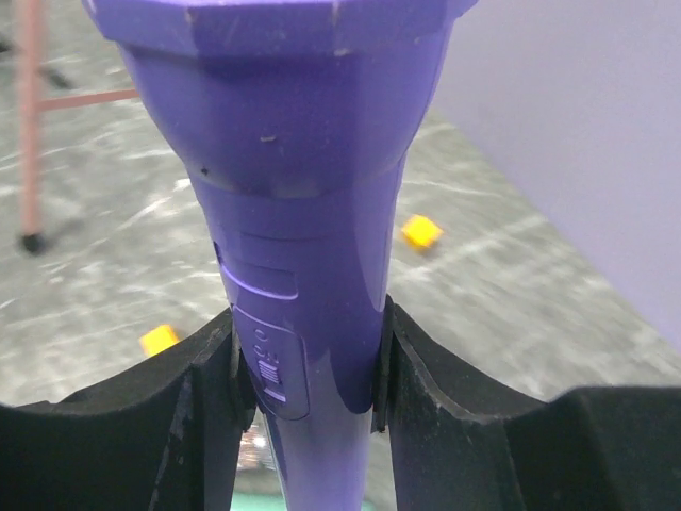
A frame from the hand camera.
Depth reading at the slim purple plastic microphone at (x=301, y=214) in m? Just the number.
0.077
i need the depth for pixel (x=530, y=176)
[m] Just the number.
0.499
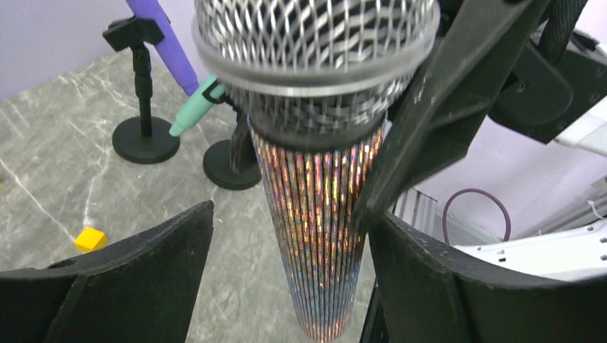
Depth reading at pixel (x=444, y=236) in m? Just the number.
0.650
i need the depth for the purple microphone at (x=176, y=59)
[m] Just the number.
0.428
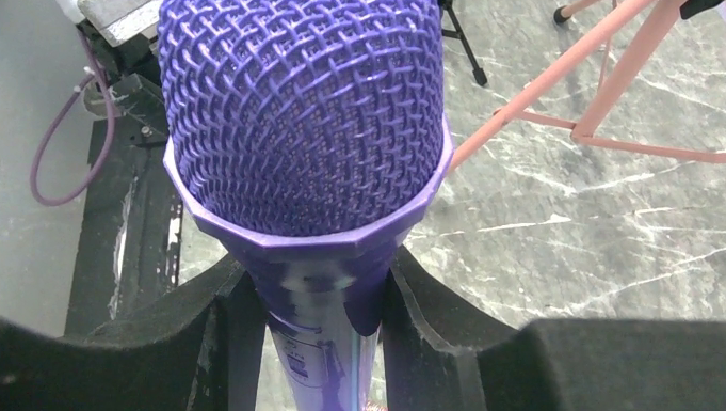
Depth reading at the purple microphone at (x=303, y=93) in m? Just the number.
0.060
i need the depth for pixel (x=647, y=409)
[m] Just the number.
0.031
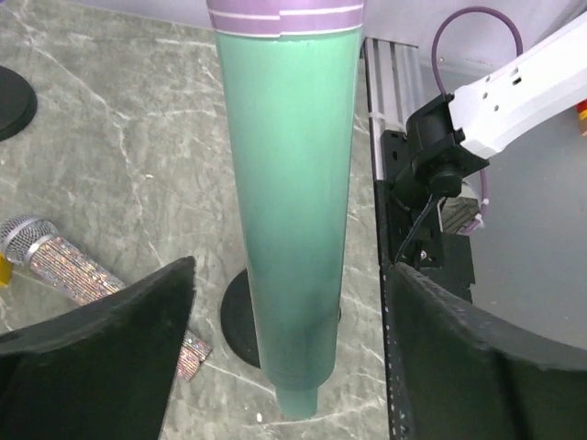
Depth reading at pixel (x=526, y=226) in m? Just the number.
0.540
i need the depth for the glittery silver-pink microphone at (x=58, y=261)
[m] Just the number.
0.368
